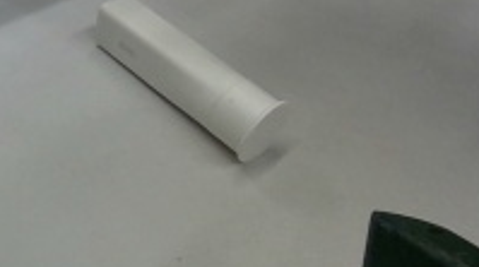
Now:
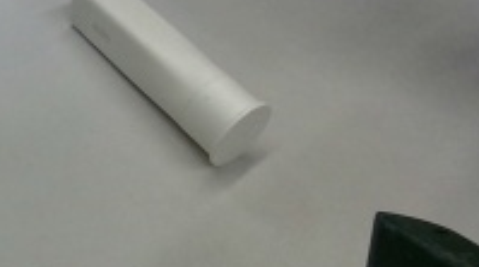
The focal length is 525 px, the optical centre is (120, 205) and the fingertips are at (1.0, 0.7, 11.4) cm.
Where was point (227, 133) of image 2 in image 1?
[251, 132]
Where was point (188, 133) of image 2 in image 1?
[215, 134]
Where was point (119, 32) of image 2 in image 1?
[143, 48]
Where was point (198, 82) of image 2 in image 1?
[221, 87]
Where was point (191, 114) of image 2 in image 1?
[216, 116]
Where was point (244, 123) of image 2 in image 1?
[267, 122]
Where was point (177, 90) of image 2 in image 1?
[201, 96]
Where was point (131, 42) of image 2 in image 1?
[156, 55]
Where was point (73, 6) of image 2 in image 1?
[98, 27]
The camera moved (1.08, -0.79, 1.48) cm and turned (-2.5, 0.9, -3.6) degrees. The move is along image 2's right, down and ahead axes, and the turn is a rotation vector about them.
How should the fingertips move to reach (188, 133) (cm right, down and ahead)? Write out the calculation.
In image 1: (215, 134)
Lens distortion: small
With the camera's turn undone = (215, 134) rotated by (2.5, -0.9, 3.6) degrees = (212, 117)
Disparity in x = 212 - 188 = 24 px
Pixels from centre = 212 - 120 = 92 px
Depth = (focal length · move right - pixels from centre · move ahead) / disparity = (525 · 1.08 - 92 · 1.48) / 24 = (567 - 136.16) / 24 = 430.84 / 24 = 18.0 cm
Right of the camera = (x - centre x) · depth / focal length = (188 - 120) · 18.0 / 525 = 2.3 cm
Down from the camera = (y - centre y) · depth / focal length = (133 - 205) · 18.0 / 525 = -2.5 cm
From the fingertips = (right, down, depth) - fingertips = (2.3, -2.5, 18.0) - (1.0, 0.7, 11.4) = (1.3, -3.2, 6.6) cm
Would the fingertips close on that exact spot? no
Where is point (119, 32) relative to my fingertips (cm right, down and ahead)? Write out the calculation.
In image 1: (143, 48)
Lens distortion: small
With the camera's turn undone = (143, 48) rotated by (2.5, -0.9, 3.6) degrees = (146, 24)
Disparity in x = 146 - 119 = 27 px
Pixels from centre = 146 - 120 = 26 px
Depth = (focal length · move right - pixels from centre · move ahead) / disparity = (525 · 1.08 - 26 · 1.48) / 27 = (567 - 38.48) / 27 = 528.52 / 27 = 19.6 cm
Right of the camera = (x - centre x) · depth / focal length = (119 - 120) · 19.6 / 525 = 0.0 cm
Down from the camera = (y - centre y) · depth / focal length = (32 - 205) · 19.6 / 525 = -6.5 cm
From the fingertips = (right, down, depth) - fingertips = (0.0, -6.5, 19.6) - (1.0, 0.7, 11.4) = (-1.0, -7.2, 8.2) cm
Would the fingertips close on that exact spot? no
